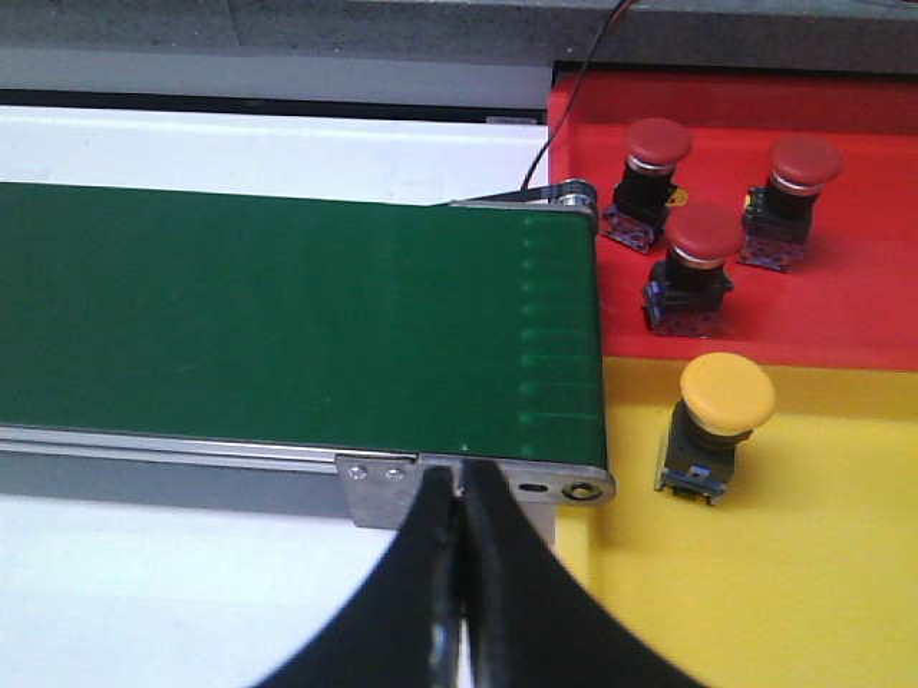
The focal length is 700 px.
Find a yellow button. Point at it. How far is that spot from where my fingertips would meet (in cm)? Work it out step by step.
Where the fingertips would meet: at (472, 521), depth ≈ 11.7 cm
Yellow button: at (727, 393), depth ≈ 29.2 cm
Ahead = object depth − fingertip depth = 29.2 − 11.7 = 17.5 cm
Right of the fingertips ≈ 11.0 cm
Down from the fingertips ≈ -0.5 cm
Total distance = √(ahead² + right² + down²) = √(17.5² + 11.0² + (-0.5)²) = 20.7 cm
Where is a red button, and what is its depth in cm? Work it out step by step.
Location: (657, 142)
Edges: (624, 141), (690, 141)
Apparent size = 690 − 624 = 66 px
Physical size ≈ 3.6 cm
Depth = focal length × physical size / apparent size = 700 × 3.6 / 66 = 38.2 cm
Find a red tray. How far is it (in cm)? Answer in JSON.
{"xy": [842, 311], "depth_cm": 41.3}
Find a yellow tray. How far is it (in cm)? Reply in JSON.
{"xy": [782, 586], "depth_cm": 31.7}
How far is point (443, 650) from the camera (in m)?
0.066
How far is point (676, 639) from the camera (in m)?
0.305
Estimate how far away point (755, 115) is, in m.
0.513
